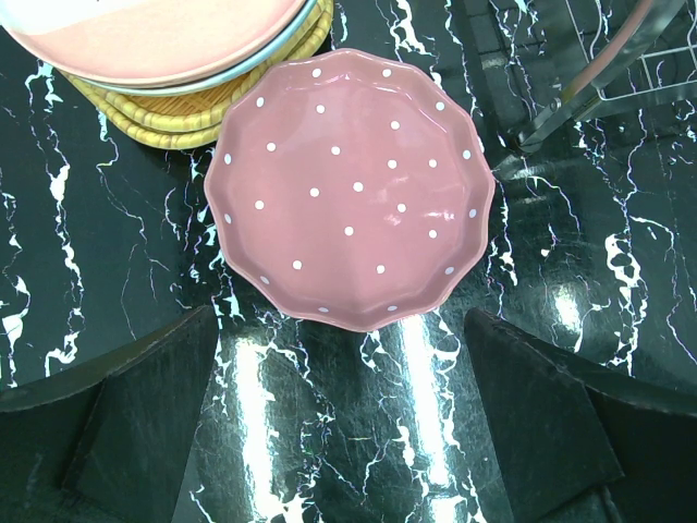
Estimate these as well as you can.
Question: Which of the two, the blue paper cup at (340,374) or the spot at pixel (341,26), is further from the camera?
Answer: not in frame

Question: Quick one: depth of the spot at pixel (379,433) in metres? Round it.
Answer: 0.31

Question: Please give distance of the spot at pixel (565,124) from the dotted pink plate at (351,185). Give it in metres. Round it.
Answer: 0.19

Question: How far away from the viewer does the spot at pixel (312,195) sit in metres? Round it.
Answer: 0.30

